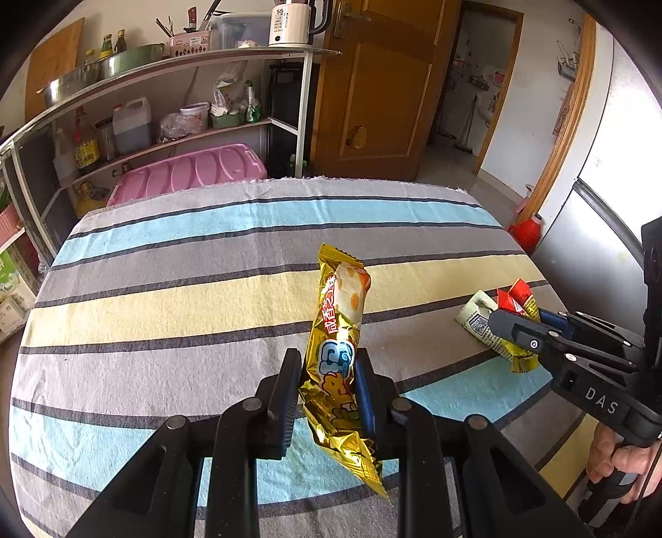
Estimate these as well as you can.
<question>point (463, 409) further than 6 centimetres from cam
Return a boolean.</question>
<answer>True</answer>
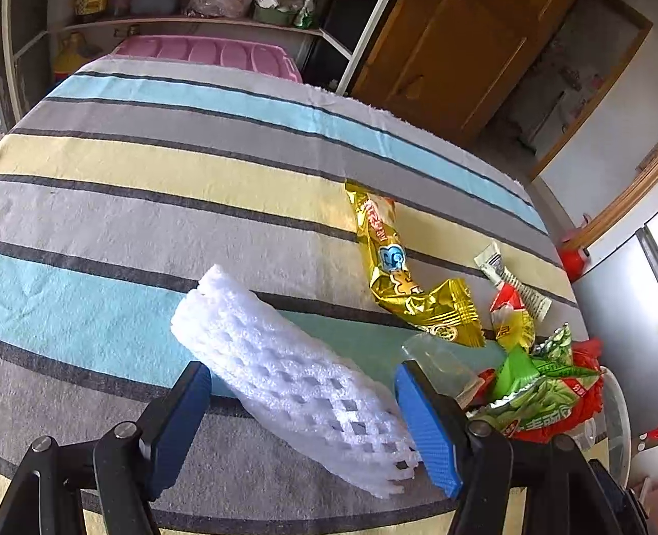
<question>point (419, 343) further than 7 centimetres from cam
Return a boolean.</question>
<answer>True</answer>
